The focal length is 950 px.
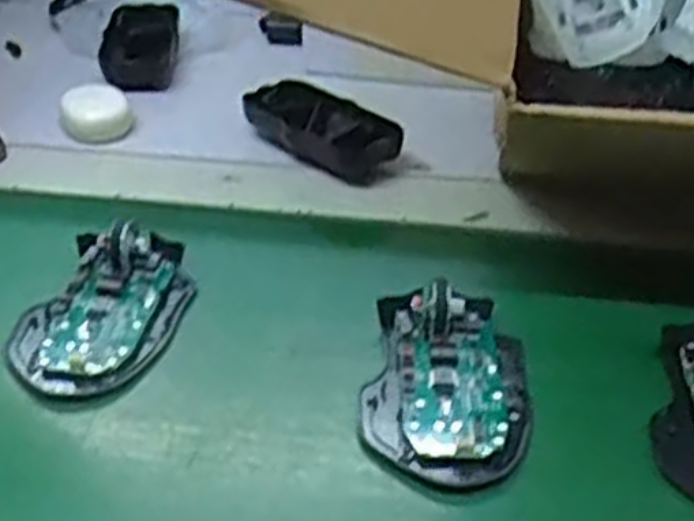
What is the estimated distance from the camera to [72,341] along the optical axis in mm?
447

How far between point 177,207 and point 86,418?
0.180m

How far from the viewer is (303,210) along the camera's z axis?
1.840 ft

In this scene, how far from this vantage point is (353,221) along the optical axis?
0.551 m

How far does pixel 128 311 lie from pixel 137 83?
28.8 centimetres

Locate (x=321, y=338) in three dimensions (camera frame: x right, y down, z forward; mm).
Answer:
(-13, 39, 469)

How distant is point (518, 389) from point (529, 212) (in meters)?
0.162

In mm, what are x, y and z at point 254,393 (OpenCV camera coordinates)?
(-42, 60, 434)

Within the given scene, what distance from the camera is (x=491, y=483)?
0.386m

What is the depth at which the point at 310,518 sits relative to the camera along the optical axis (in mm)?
369

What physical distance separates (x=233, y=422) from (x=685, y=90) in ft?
0.876

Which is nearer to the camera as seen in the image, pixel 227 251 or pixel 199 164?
pixel 227 251

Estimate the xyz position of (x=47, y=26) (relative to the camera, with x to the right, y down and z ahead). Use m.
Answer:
(-0.246, -0.192, 0.780)

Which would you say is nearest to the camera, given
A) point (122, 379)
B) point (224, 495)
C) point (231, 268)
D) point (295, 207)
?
point (224, 495)

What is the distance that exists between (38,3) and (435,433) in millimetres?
594

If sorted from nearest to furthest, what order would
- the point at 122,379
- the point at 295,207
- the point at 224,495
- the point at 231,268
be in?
the point at 224,495, the point at 122,379, the point at 231,268, the point at 295,207

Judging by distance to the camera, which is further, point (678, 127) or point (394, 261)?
point (394, 261)

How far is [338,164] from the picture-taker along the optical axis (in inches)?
22.49

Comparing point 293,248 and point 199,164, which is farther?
point 199,164

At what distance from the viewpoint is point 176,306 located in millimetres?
482

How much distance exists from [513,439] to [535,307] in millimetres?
95

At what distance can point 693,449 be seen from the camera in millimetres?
394

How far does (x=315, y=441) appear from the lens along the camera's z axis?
0.406 m
